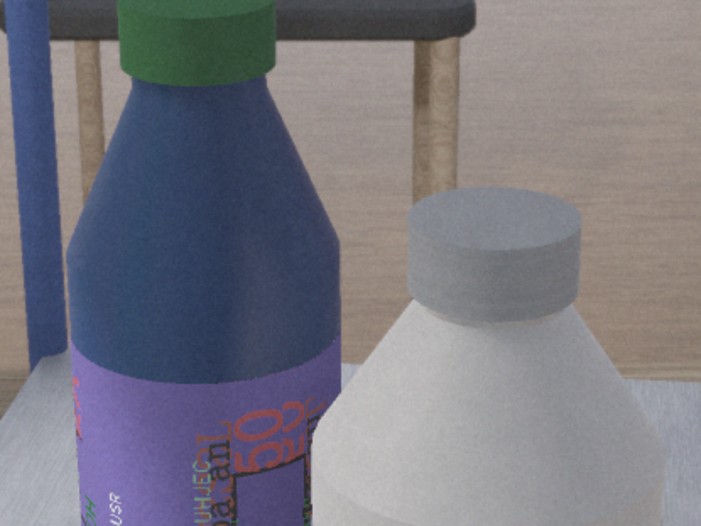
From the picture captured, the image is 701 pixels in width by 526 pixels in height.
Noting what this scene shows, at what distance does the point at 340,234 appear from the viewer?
95.38 inches

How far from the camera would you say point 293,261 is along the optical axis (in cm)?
36.0

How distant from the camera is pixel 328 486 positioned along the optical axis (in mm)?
327

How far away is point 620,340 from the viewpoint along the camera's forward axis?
6.965 feet

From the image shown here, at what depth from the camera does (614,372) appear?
0.33 metres

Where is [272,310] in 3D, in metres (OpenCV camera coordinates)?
(-0.015, 0.009, 0.358)

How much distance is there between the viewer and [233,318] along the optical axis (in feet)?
1.17

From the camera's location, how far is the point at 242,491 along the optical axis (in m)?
0.37

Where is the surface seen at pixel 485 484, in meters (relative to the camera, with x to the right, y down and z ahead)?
(0.022, 0.037, 0.312)

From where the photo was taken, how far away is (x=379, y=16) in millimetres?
1688

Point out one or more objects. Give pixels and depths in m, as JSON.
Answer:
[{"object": "bottle", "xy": [487, 482], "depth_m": 0.312}]
